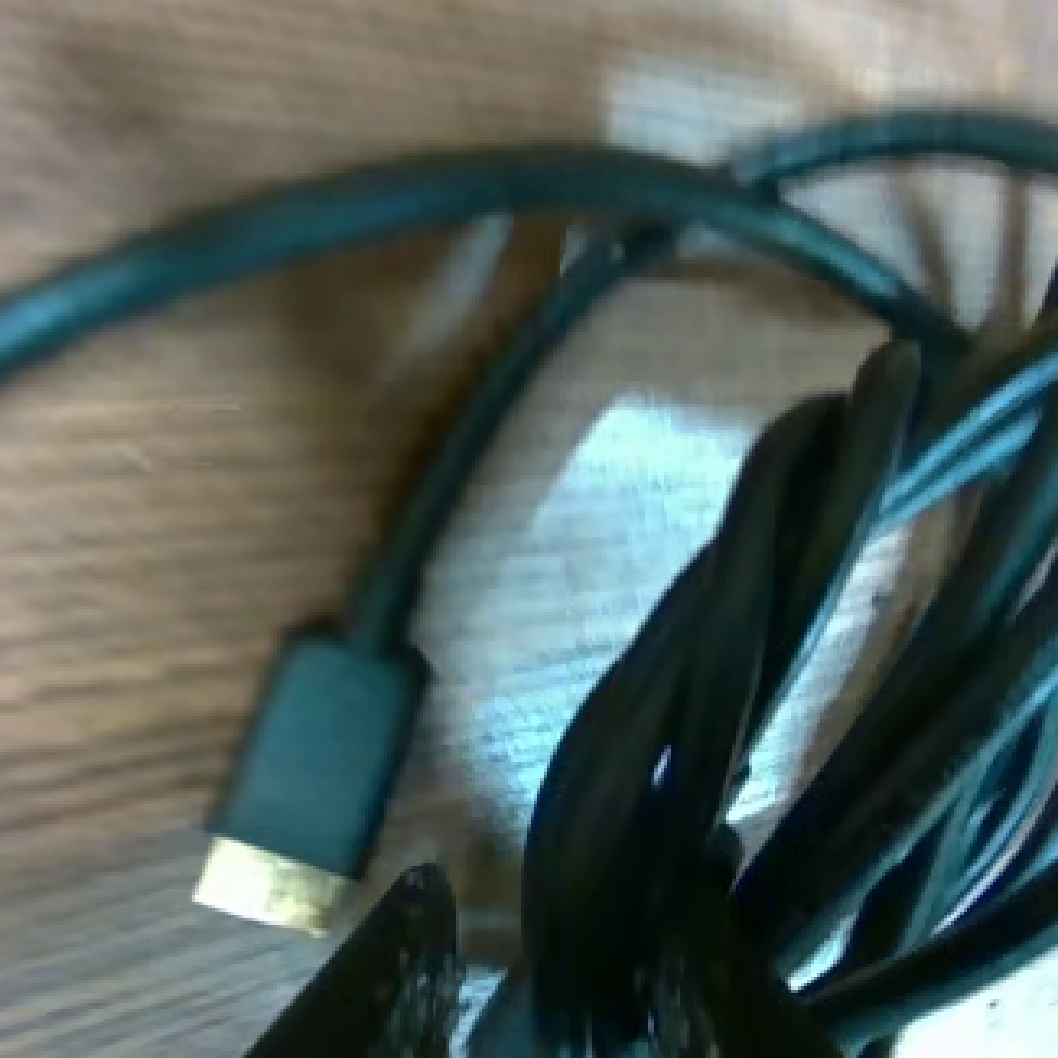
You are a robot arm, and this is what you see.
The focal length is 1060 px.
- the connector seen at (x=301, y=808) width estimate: 0.015 m
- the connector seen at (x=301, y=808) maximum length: 0.029 m
